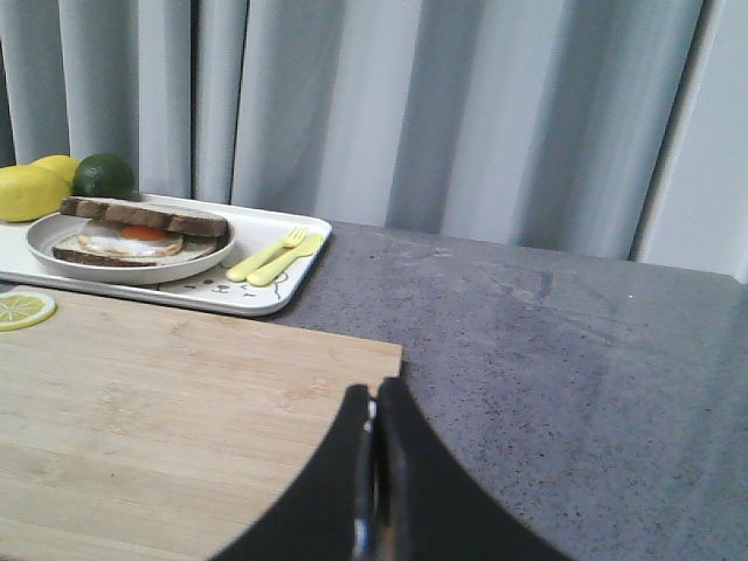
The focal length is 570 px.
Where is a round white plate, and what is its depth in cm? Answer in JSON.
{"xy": [50, 228], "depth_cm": 59.3}
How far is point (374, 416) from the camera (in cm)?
9.7
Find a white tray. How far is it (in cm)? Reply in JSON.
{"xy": [206, 291], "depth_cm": 53.9}
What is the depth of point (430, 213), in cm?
81.6
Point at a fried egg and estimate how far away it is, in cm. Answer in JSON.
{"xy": [105, 239], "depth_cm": 55.9}
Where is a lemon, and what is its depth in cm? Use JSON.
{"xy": [21, 309], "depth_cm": 44.0}
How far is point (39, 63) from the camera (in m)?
0.795
